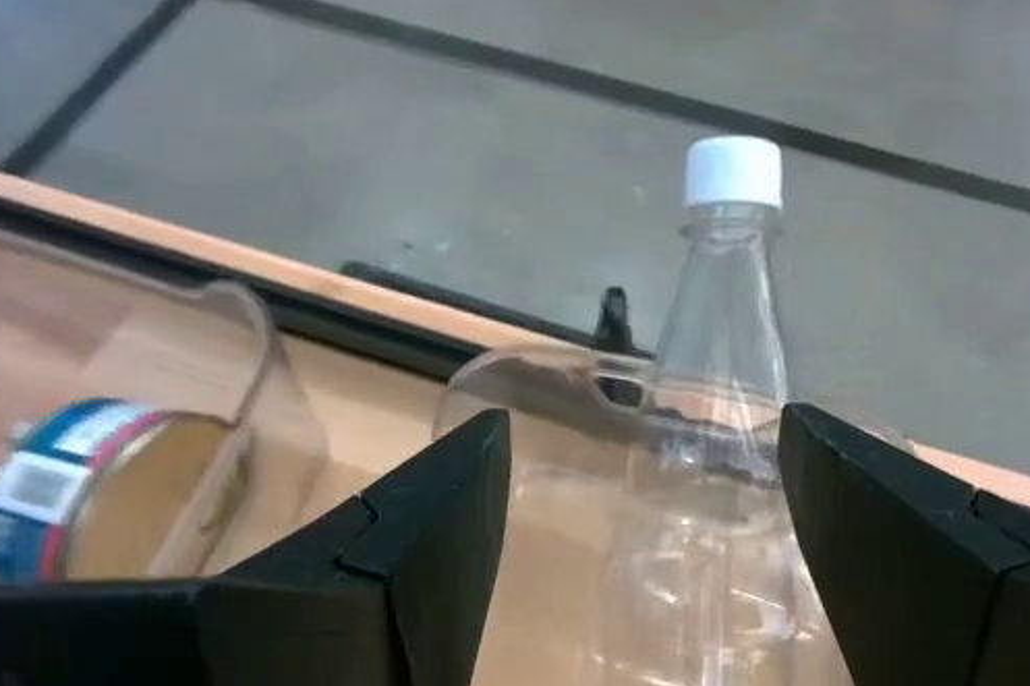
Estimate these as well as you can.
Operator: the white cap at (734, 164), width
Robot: 0.020 m
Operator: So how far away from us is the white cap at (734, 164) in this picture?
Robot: 0.204 m
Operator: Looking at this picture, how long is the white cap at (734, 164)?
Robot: 0.028 m
